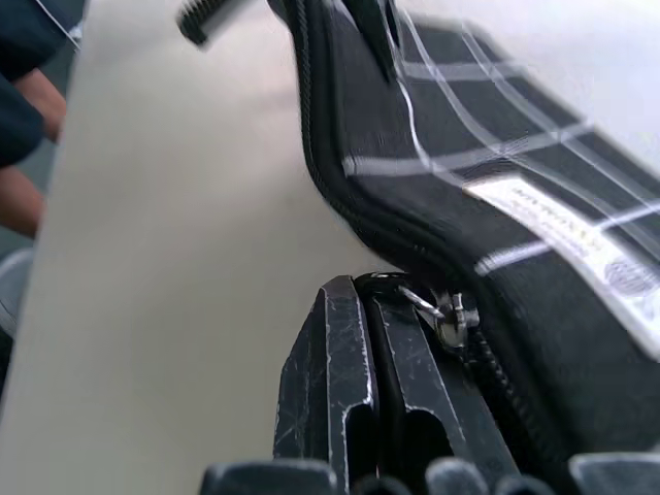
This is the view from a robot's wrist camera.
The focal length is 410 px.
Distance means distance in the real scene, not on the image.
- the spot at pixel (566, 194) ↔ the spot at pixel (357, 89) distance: 67 mm
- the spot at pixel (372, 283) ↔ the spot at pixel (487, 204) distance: 39 mm
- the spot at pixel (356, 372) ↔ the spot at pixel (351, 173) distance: 42 mm
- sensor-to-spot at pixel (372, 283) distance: 83 mm
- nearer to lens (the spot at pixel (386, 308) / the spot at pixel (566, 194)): the spot at pixel (386, 308)
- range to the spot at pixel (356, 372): 60 mm
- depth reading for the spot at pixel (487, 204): 100 mm
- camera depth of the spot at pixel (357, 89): 98 mm
